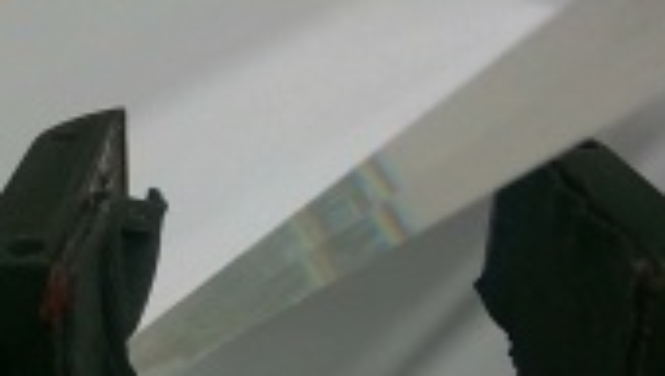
(1) Distance to the surface at x=37, y=107 exceeds distance to the surface at x=373, y=362 by how much?
Options: 7.7 centimeters | 3.7 centimeters
Solution: 7.7 centimeters
(2) Which one is less deep in the scene, the surface at x=127, y=233 or the surface at x=381, y=68?
Options: the surface at x=381, y=68 | the surface at x=127, y=233
Solution: the surface at x=127, y=233
(3) What depth would a depth sensor at the camera report for the surface at x=52, y=323?
Options: 3.9 centimeters | 7.5 centimeters
Solution: 7.5 centimeters
(4) Let me know the depth of the surface at x=91, y=323.
Options: 8.5 centimeters | 5.6 centimeters | 13.1 centimeters
Solution: 8.5 centimeters
(5) Let me know the depth of the surface at x=138, y=221.
Options: 10.2 centimeters | 21.1 centimeters
Solution: 10.2 centimeters
